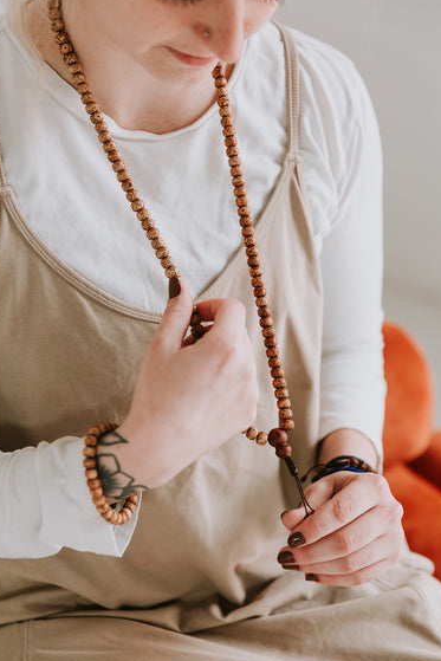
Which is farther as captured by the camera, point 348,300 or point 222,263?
point 348,300

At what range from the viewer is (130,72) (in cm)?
69

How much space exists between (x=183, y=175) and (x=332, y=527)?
1.14 feet

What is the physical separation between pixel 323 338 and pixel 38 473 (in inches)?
15.7

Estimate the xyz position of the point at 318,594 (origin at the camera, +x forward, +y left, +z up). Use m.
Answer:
(0.84, -0.11, -0.28)

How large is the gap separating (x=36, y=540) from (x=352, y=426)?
14.5 inches

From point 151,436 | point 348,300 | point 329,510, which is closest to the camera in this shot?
point 151,436

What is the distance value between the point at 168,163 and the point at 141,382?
0.25 metres

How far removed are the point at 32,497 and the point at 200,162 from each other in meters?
0.34

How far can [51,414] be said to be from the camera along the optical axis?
72 cm

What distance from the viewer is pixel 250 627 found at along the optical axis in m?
0.79

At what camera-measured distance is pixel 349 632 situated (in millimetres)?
776

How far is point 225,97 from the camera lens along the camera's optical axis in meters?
0.71

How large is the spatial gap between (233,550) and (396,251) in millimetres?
1055

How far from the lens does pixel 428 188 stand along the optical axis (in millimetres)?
1516

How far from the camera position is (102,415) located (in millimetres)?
720

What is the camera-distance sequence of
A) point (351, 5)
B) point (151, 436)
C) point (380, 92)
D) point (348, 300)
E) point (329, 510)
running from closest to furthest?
1. point (151, 436)
2. point (329, 510)
3. point (348, 300)
4. point (351, 5)
5. point (380, 92)

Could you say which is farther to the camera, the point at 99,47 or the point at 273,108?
the point at 273,108

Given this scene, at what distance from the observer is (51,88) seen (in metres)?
0.68

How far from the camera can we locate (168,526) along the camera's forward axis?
29.4 inches

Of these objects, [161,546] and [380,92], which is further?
[380,92]

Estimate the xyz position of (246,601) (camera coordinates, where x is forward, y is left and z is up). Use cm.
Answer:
(84, -3, -29)

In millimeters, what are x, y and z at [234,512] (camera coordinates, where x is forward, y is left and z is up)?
(796, -14, -184)
